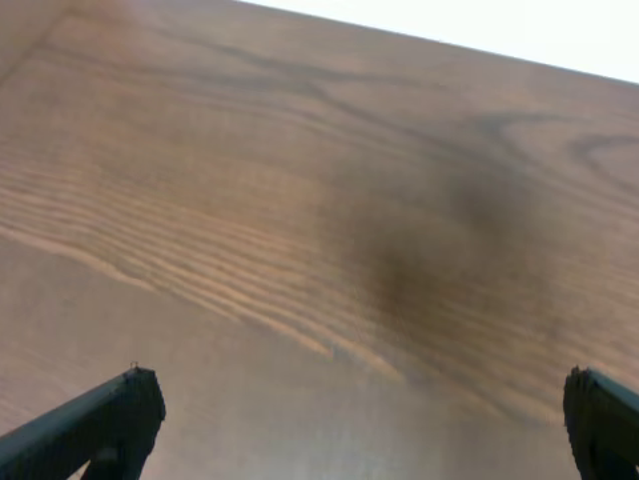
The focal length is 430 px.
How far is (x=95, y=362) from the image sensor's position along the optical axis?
1.175 ft

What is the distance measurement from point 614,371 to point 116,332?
389 mm

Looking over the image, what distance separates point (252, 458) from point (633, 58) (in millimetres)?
478

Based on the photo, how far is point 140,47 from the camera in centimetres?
51.0

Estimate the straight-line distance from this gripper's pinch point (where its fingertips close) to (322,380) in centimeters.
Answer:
24.3

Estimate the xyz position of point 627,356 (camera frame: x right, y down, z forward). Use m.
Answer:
(0.231, 0.088, 0.303)

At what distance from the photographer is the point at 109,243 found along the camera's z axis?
403 mm

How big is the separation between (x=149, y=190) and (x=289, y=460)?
0.27 m

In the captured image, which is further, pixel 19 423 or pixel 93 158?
pixel 93 158

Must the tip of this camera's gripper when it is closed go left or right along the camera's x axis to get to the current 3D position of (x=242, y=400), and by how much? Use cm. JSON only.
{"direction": "left", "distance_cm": 6.4}

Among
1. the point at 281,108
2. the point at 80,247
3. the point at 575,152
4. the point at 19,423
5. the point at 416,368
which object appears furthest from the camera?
the point at 281,108

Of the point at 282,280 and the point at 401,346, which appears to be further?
the point at 282,280

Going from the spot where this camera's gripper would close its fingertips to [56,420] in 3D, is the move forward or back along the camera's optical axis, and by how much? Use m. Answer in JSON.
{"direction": "back", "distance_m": 0.023}

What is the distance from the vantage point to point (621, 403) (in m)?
0.07

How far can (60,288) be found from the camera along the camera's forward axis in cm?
39.0

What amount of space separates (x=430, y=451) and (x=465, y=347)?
0.258ft

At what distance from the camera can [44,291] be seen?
391 millimetres

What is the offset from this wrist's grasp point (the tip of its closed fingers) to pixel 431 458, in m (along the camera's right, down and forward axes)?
(0.071, 0.118, 0.200)

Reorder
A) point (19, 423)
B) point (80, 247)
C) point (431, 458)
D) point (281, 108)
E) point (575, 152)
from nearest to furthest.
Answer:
point (431, 458), point (19, 423), point (575, 152), point (80, 247), point (281, 108)

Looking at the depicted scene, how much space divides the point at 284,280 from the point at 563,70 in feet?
1.16

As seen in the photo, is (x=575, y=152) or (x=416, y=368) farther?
(x=575, y=152)

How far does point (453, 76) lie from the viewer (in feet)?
1.43

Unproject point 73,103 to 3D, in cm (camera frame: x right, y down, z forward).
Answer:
(-26.1, -14.6, 48.4)

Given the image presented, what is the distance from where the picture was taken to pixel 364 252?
0.37 metres

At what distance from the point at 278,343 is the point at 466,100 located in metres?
0.29

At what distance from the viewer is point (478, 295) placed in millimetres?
338

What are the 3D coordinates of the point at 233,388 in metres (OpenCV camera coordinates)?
(-0.064, 0.113, 0.334)
